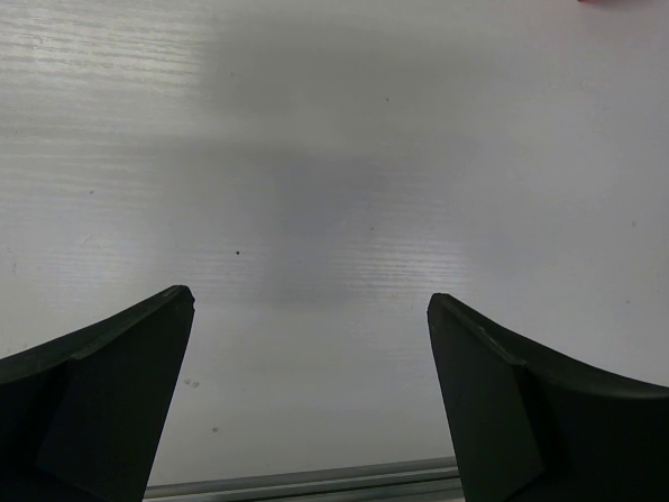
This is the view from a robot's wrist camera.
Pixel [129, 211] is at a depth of 21.9 cm.
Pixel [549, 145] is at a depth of 26.0 cm.
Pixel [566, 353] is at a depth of 32.8 cm.
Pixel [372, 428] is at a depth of 31.2 cm.
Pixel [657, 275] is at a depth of 32.0 cm.
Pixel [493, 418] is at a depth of 9.3 cm.
